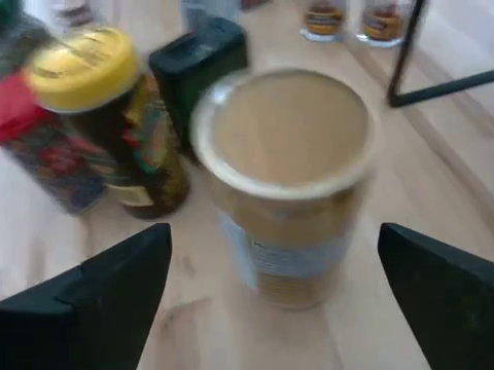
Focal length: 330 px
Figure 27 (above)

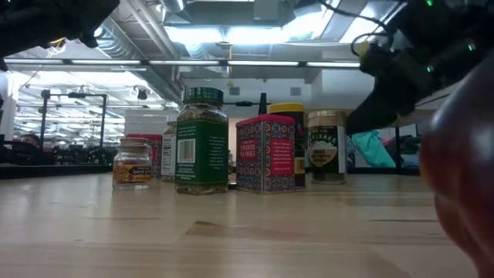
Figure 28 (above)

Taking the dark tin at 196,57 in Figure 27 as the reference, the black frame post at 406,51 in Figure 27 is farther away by 32 millimeters.
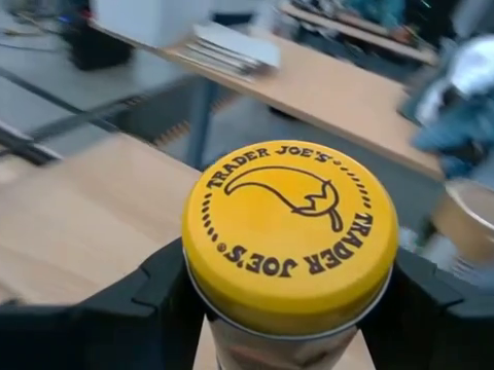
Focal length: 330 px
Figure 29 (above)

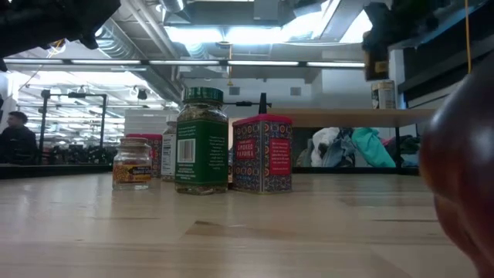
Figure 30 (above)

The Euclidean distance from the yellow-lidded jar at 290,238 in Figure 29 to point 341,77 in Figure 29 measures 1378 millimeters.
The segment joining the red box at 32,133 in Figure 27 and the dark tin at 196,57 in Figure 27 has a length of 99 millimeters.
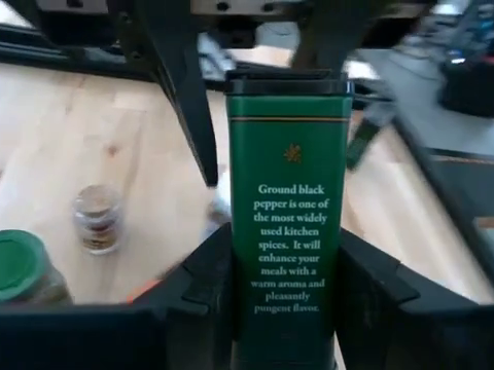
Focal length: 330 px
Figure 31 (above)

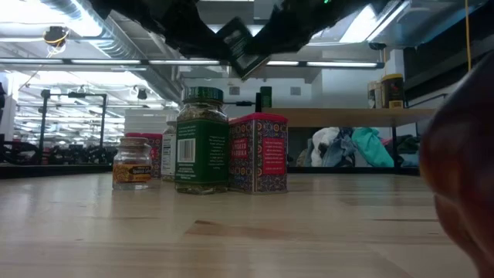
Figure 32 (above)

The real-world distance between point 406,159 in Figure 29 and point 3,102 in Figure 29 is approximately 2252 millimeters.
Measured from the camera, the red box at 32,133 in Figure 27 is 179 millimeters away.
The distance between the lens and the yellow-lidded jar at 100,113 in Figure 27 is 147 millimeters.
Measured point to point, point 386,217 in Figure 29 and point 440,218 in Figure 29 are 189 millimeters apart.
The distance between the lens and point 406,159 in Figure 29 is 896 millimeters.
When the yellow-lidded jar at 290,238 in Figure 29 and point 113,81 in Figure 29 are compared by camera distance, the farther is point 113,81 in Figure 29.
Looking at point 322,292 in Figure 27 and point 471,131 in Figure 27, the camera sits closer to point 322,292 in Figure 27.
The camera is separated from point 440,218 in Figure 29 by 232 millimeters.
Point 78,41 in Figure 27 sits 152 millimeters from the camera.
